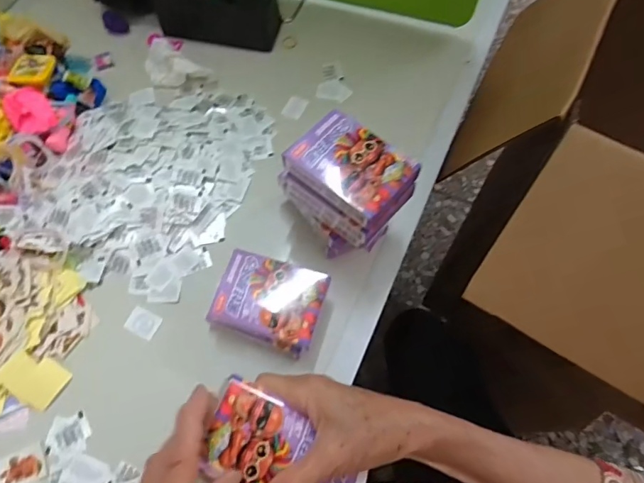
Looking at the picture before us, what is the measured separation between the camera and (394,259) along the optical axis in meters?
0.443

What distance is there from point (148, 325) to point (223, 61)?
0.347 m

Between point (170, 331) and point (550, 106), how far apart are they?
1.328 ft

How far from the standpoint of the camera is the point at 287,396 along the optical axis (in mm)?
314

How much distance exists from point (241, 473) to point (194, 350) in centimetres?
14.0

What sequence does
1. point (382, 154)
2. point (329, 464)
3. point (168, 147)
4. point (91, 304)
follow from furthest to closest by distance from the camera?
point (168, 147) > point (91, 304) > point (382, 154) > point (329, 464)

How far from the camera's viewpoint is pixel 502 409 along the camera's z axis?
0.841m

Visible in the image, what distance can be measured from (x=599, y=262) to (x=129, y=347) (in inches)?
16.45

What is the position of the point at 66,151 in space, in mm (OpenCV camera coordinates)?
(-286, -100, 472)

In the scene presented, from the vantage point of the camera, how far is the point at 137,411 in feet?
1.248

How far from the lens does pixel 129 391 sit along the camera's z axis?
0.387m

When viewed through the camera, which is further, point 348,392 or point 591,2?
point 591,2

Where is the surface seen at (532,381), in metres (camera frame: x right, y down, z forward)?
(0.337, 0.228, 0.755)

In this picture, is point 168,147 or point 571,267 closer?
point 571,267

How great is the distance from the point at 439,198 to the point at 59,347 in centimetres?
102.6

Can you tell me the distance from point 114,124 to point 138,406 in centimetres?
29.9

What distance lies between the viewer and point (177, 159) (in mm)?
458

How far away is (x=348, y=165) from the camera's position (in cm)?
36.0

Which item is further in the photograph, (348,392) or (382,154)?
(382,154)

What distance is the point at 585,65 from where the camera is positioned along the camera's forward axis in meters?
0.413

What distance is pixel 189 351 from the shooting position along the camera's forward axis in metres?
0.405

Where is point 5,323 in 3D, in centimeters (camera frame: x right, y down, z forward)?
(-29.0, 7.5, 38.3)

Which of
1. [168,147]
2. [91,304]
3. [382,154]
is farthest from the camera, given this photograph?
[168,147]
